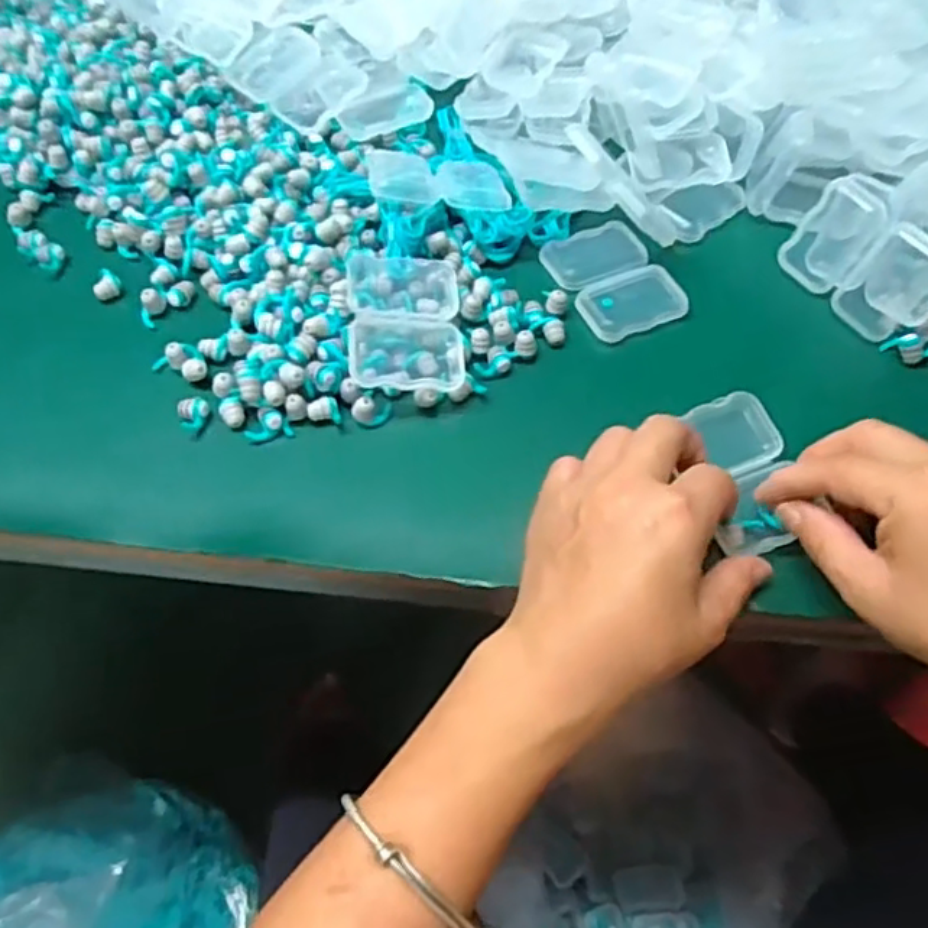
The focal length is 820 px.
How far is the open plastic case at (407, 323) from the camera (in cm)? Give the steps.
Edges: (406, 257), (406, 392)
Physical size ≈ 6.7 cm
Size in the image = 392 - 257 = 135 px
Depth = focal length × physical size / size in the image = 820 × 6.7 / 135 = 40.7 cm
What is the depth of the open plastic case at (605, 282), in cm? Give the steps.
Edges: (579, 231), (652, 329)
Physical size ≈ 6.7 cm
Size in the image = √((652 - 579)² + (329 - 231)²) = 122 px
Depth = focal length × physical size / size in the image = 820 × 6.7 / 122 = 45.0 cm
